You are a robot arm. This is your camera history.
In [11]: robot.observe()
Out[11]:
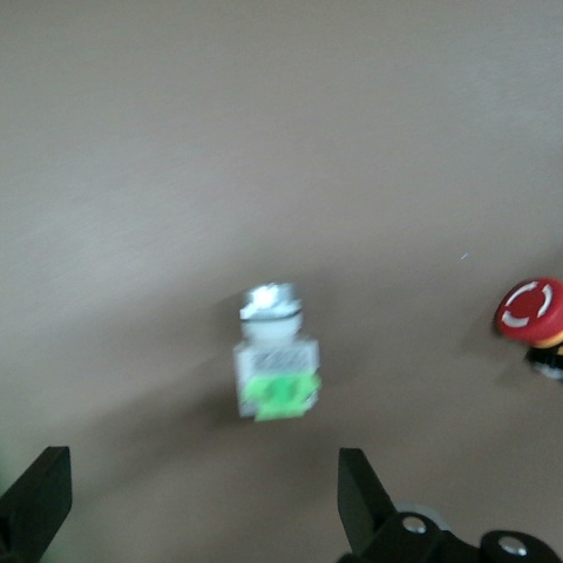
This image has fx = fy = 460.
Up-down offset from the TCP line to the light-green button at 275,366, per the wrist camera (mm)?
up: 20
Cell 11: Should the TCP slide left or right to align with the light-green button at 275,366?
right
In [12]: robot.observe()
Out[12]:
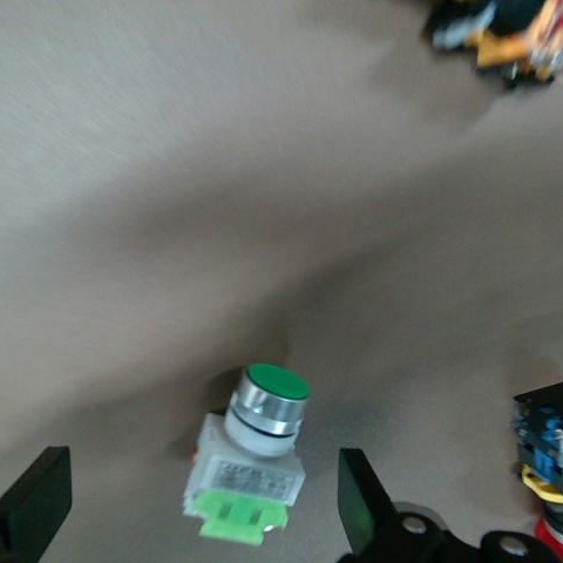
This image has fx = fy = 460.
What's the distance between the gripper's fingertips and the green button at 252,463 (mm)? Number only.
17
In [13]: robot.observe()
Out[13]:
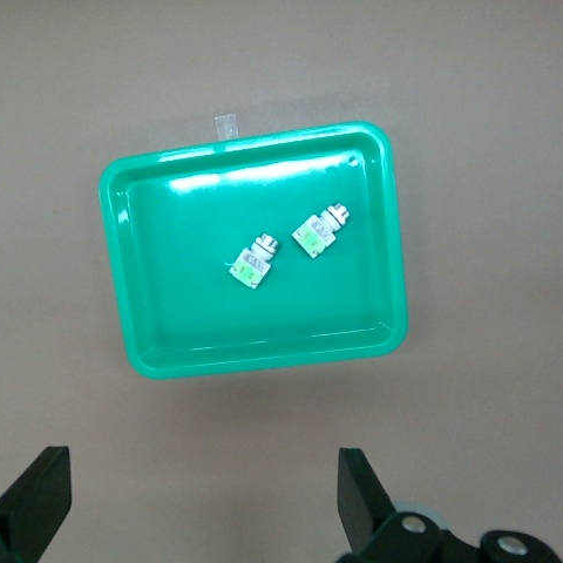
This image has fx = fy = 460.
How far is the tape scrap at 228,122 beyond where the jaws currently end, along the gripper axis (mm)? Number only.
379
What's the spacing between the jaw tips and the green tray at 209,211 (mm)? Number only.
407
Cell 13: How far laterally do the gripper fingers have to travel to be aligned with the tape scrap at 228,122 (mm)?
right: 2
